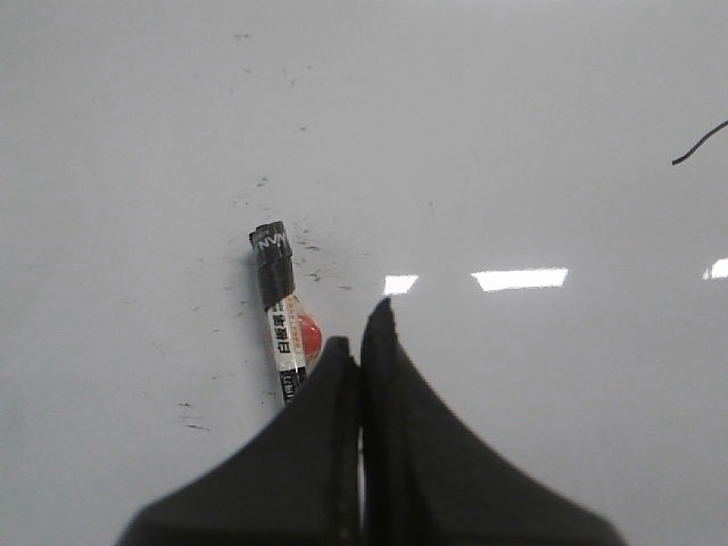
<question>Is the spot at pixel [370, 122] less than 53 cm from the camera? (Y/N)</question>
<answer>Y.</answer>
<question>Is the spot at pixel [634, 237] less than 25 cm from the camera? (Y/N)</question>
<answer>N.</answer>
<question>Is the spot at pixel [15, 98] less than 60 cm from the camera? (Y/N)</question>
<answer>Y.</answer>
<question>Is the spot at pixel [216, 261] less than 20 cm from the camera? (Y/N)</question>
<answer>N.</answer>
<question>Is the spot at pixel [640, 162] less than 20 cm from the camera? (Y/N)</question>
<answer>N.</answer>
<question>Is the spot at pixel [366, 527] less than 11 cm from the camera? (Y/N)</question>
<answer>Y.</answer>
